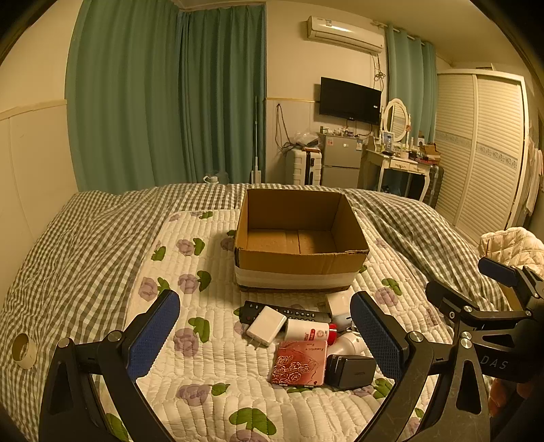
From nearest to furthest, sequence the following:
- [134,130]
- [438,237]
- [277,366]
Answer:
[277,366] < [438,237] < [134,130]

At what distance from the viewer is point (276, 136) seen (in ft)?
6.87

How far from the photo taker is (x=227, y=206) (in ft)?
1.94

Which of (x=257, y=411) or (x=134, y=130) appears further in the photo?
(x=134, y=130)

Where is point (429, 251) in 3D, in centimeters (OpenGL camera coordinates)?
(39.1, -4.3, -38.1)

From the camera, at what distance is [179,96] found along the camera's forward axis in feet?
5.86

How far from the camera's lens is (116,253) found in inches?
14.03

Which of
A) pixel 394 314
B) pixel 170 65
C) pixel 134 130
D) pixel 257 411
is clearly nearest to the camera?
pixel 257 411

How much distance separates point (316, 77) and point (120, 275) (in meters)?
2.41

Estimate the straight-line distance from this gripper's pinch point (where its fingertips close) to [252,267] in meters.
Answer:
0.19

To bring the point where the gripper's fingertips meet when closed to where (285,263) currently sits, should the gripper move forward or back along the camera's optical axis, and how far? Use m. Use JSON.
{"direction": "forward", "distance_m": 0.182}

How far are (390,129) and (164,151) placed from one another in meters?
2.44

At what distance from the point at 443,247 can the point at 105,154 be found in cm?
153.5

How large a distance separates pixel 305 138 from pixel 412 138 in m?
1.48

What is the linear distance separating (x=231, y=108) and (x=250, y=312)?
86.69 inches

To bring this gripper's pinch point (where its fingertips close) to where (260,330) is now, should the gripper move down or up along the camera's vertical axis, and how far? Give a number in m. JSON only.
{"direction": "down", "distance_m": 0.107}

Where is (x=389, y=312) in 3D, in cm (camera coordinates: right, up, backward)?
(23.0, -14.6, -31.4)

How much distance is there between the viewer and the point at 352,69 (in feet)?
5.41

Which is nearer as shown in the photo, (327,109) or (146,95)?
(146,95)

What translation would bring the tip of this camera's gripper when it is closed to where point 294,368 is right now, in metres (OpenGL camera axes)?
(0.040, -0.143, -0.101)

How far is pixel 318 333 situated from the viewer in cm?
27.5

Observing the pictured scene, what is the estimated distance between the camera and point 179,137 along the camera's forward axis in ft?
6.61

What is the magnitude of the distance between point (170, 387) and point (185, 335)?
0.304 feet

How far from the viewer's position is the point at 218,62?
1.66 meters

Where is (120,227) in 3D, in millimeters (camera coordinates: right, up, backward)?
(-364, 14, -440)

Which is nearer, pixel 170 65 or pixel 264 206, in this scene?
pixel 264 206

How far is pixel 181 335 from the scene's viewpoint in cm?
27.1
